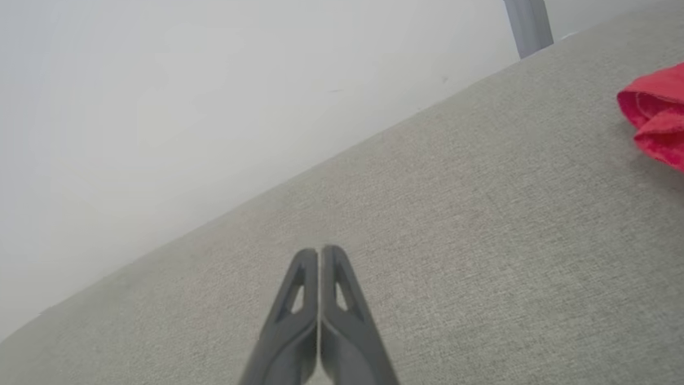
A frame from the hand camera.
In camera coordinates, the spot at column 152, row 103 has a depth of 22.4 inches.
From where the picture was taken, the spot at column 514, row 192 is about 10.7 inches away.
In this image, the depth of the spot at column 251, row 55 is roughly 22.2 inches.
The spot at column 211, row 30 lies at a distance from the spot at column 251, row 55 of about 2.5 inches.
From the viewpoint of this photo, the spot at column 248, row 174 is 25.8 inches away.
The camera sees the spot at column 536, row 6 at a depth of 23.1 inches.
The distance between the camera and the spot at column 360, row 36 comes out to 22.7 inches.
